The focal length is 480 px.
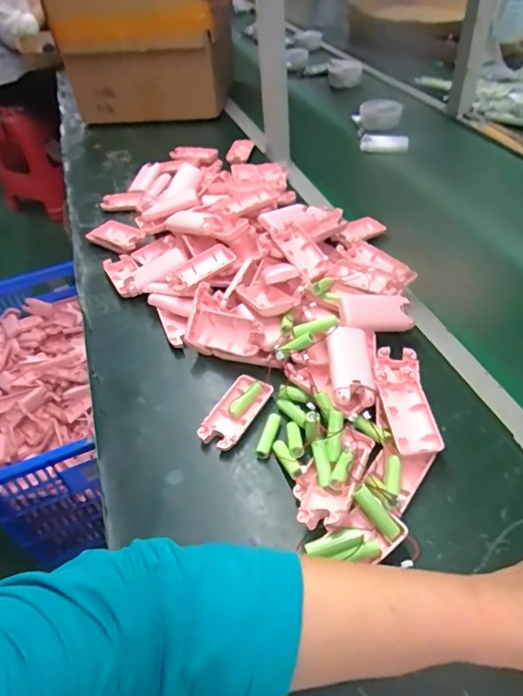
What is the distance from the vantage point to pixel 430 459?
469 millimetres

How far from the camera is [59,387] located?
1.23 m

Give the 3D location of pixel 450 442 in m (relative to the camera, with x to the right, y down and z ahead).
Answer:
(0.193, 0.097, 0.494)

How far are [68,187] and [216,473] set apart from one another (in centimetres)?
75.2

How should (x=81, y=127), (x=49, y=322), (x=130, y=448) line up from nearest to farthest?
1. (x=130, y=448)
2. (x=81, y=127)
3. (x=49, y=322)

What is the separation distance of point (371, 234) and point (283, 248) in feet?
0.63

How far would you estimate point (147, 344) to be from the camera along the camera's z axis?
62.9 centimetres

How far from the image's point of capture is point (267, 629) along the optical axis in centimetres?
28.6

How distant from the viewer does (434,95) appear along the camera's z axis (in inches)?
43.04

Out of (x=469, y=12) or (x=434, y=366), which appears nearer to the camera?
(x=434, y=366)

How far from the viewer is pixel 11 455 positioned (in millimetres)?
1063

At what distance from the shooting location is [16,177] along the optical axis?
7.853ft

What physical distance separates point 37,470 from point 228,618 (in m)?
0.80

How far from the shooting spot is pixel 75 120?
123.0 centimetres

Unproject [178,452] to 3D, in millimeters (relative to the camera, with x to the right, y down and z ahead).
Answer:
(-88, 112, 516)

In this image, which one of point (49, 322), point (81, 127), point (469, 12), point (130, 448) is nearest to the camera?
point (130, 448)

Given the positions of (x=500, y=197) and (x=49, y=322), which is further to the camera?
(x=49, y=322)

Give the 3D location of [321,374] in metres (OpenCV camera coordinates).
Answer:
(0.068, 0.030, 0.546)

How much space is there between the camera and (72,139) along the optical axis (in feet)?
3.81

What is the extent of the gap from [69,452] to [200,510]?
1.963ft

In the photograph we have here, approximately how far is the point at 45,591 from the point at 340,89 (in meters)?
1.29

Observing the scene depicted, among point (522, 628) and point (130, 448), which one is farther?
point (130, 448)

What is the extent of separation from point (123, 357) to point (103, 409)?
0.08 meters
